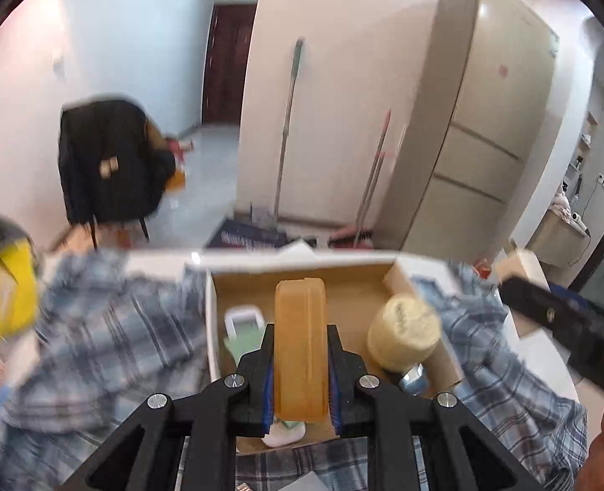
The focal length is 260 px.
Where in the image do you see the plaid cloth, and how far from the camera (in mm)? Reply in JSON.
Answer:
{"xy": [113, 331], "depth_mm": 209}

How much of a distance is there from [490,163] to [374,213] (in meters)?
0.870

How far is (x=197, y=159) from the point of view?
2.525m

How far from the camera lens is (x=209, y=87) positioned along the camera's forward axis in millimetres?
3287

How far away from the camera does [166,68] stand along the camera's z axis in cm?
210.1

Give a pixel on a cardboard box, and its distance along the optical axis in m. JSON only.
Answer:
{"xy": [356, 278], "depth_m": 0.331}

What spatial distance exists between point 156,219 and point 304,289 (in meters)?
1.842

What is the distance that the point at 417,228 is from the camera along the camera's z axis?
1.173 meters

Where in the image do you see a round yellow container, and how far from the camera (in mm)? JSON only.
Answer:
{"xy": [404, 333], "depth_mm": 213}

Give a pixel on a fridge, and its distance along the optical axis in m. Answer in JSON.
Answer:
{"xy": [468, 143], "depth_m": 0.879}

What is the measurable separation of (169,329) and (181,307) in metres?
0.032

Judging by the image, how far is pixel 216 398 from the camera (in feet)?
0.205

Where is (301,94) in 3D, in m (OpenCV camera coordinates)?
(-0.002, -0.823, 1.227)

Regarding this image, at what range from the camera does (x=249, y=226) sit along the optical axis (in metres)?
1.597

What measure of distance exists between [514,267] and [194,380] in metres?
0.266

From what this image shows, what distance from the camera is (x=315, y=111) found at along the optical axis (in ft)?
4.221

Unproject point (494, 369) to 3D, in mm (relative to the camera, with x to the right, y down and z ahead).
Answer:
(255, 156, 237)

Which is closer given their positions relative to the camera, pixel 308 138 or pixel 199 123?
pixel 308 138

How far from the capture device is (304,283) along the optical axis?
10.3cm

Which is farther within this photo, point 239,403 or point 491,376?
point 491,376
